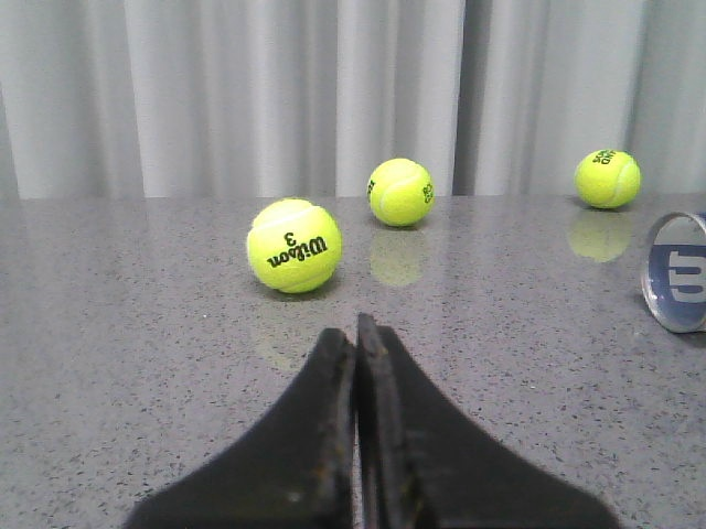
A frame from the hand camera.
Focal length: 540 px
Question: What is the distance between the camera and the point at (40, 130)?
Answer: 24.6 inches

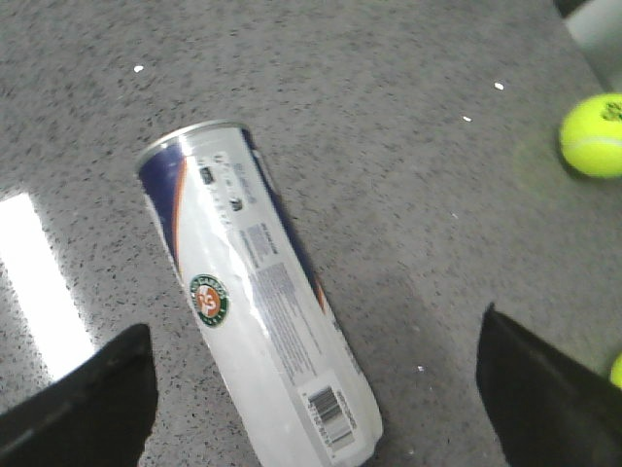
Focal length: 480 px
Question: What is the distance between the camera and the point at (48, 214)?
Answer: 12.3 inches

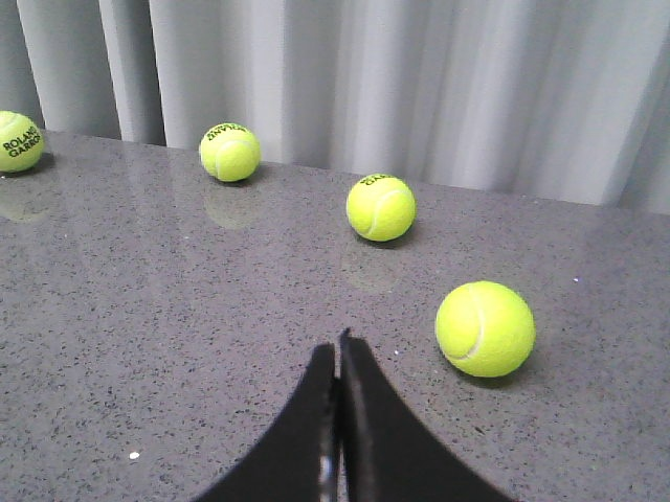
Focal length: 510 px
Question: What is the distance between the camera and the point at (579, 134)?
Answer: 23.7 inches

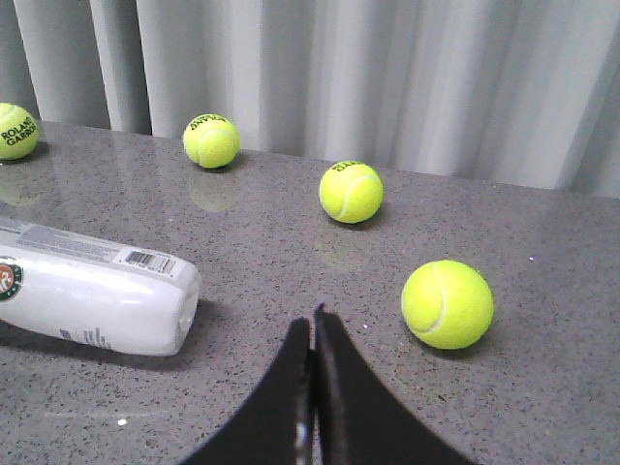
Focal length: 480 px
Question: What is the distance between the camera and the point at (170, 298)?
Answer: 12.1 inches

